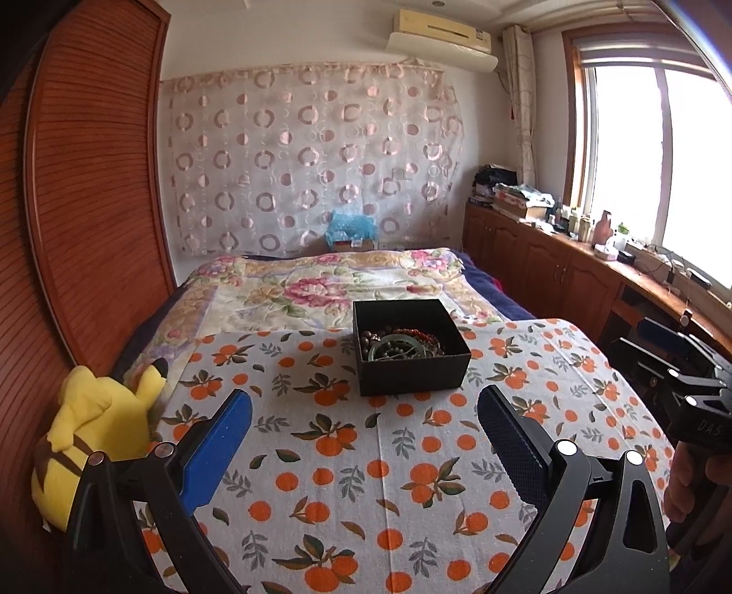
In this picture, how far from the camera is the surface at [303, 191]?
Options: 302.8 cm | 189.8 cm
189.8 cm
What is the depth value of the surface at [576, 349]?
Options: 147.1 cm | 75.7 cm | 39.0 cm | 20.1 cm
39.0 cm
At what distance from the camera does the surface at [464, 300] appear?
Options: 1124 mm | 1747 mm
1124 mm
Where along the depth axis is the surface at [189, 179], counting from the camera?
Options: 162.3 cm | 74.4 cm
162.3 cm
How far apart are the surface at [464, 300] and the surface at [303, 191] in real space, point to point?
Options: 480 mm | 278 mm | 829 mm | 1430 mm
1430 mm
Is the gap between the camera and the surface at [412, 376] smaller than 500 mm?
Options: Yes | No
Yes
